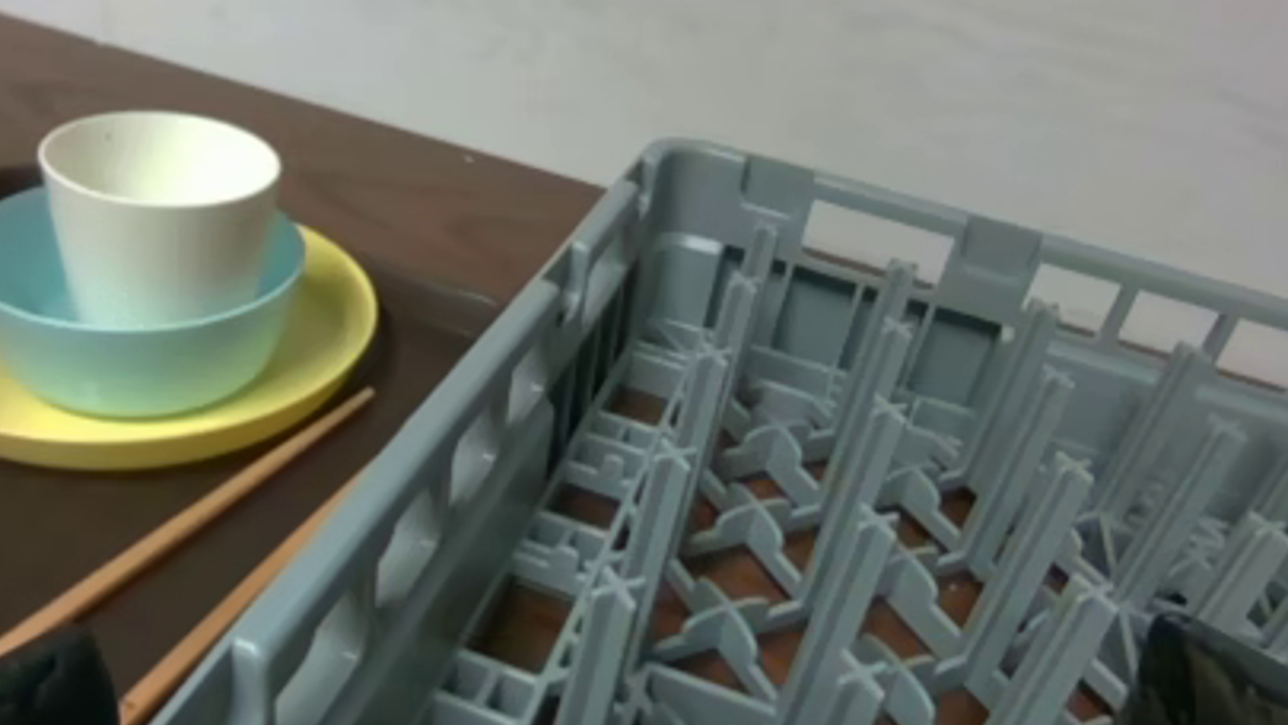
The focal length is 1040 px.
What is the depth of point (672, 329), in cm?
46.5
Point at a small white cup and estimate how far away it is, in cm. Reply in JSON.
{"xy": [198, 170], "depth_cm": 37.3}
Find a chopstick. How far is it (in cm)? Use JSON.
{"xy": [84, 596], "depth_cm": 29.5}
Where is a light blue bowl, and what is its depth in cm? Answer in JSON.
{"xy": [112, 370], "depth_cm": 34.5}
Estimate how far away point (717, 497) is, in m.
0.38
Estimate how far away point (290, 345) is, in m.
0.41
